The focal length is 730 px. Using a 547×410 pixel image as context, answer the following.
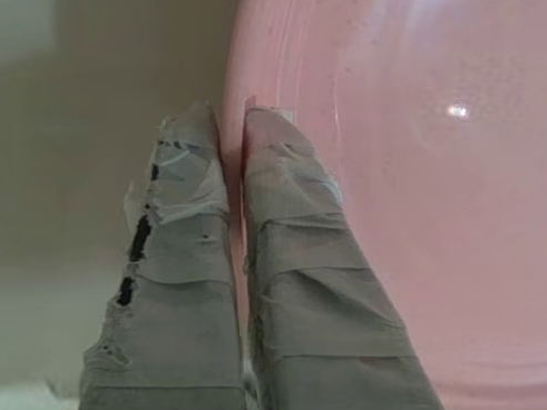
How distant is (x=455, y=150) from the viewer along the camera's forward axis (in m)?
0.18

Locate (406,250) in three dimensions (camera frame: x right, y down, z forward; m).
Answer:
(0.032, 0.011, 0.189)

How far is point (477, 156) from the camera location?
0.19 m

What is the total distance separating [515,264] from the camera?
0.678 ft

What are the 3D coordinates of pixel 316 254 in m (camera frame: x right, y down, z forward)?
(0.006, 0.007, 0.108)

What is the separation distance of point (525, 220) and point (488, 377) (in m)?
0.04

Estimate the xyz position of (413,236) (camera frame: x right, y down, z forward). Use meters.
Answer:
(0.034, 0.008, 0.189)

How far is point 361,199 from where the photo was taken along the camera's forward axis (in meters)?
0.17

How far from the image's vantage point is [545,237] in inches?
8.15

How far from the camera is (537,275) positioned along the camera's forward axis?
210 millimetres

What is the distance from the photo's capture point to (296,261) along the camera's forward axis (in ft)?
0.34

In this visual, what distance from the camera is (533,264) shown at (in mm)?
208

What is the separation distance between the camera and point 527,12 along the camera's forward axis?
17.5cm
